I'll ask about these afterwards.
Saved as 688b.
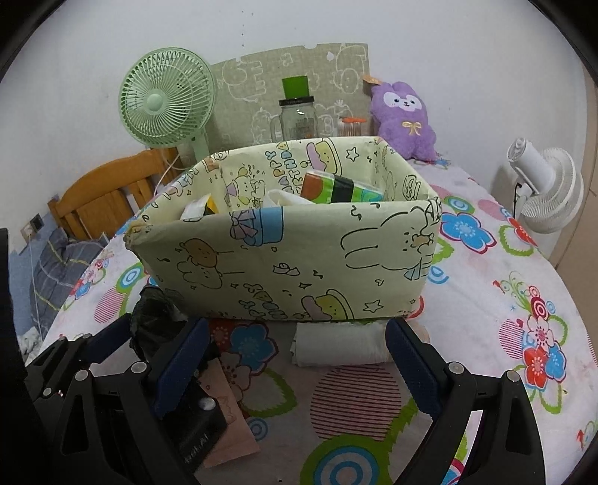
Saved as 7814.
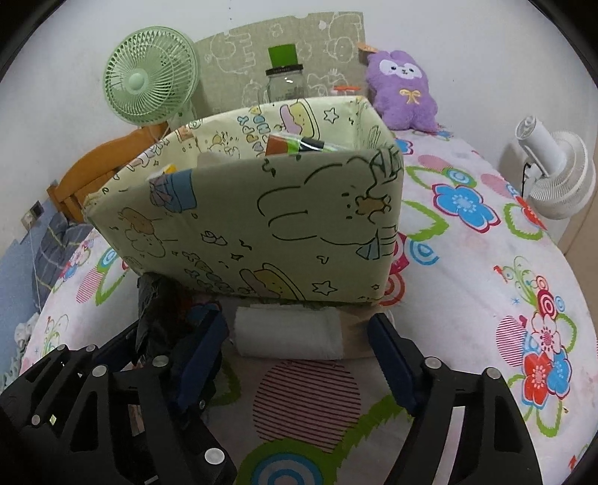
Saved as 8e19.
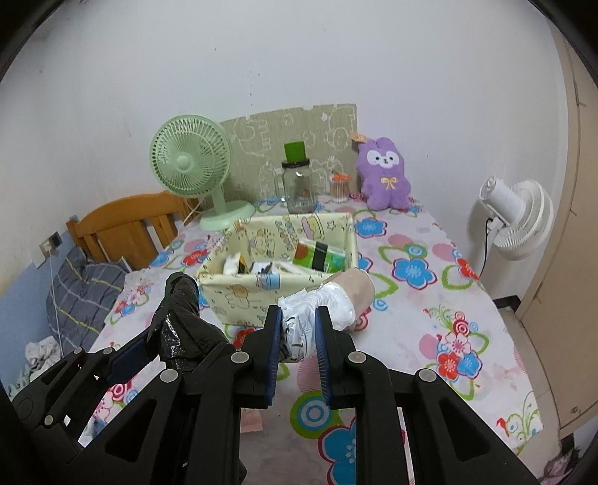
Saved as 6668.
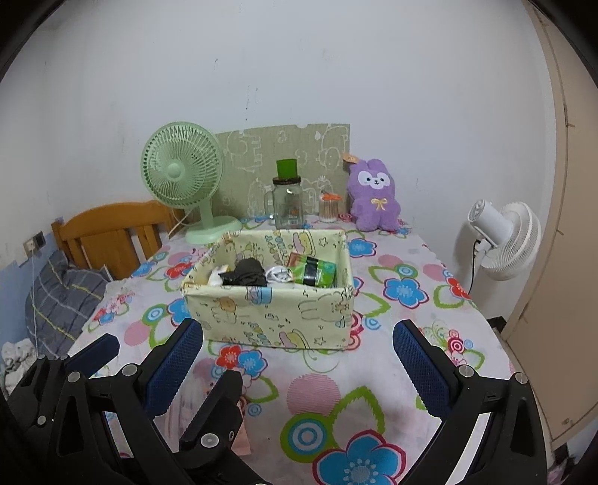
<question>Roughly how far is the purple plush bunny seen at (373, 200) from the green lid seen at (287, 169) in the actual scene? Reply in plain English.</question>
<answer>Straight line: 23.1 cm.</answer>
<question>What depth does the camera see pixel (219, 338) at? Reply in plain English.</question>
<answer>Its depth is about 27.7 cm.</answer>
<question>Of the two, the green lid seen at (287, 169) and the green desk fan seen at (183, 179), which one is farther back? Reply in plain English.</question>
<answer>That would be the green lid.</answer>
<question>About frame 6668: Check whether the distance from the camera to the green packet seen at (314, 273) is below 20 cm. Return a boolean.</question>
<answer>False</answer>
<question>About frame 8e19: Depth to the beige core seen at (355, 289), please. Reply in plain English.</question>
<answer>Depth: 16.2 cm.</answer>
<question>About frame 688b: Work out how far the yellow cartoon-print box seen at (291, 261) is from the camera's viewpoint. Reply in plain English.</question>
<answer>The yellow cartoon-print box seen at (291, 261) sits about 12.5 cm away.</answer>
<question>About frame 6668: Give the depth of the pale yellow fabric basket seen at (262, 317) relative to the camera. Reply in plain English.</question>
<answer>Approximately 24.5 cm.</answer>
